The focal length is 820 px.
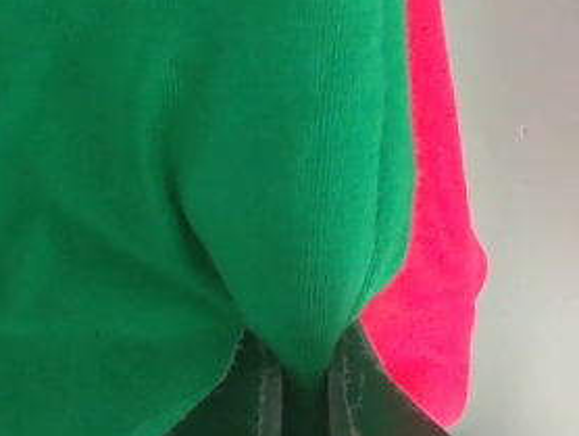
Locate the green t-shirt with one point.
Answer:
(1,38)

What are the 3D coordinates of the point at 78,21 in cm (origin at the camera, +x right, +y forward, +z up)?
(-3.9, 15.3, 3.7)

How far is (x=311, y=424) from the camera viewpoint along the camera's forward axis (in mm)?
114

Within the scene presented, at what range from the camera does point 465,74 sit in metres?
0.327

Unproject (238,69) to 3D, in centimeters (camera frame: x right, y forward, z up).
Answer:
(-0.9, 14.1, 2.6)

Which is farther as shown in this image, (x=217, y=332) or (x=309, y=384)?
(x=217, y=332)

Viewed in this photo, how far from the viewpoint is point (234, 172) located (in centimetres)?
13.8

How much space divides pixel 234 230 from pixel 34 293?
0.055m

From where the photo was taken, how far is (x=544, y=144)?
304mm

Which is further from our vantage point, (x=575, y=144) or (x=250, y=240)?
(x=575, y=144)

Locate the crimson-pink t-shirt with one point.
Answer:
[438,288]

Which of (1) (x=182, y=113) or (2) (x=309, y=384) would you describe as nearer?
(2) (x=309, y=384)

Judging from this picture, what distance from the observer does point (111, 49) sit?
0.153 m

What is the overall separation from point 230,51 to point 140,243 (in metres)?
0.040

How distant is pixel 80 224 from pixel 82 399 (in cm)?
3.7

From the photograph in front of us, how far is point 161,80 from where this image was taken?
5.88 inches

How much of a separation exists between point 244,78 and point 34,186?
0.171 ft

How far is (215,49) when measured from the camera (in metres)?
0.144

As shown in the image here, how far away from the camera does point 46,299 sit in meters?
0.166
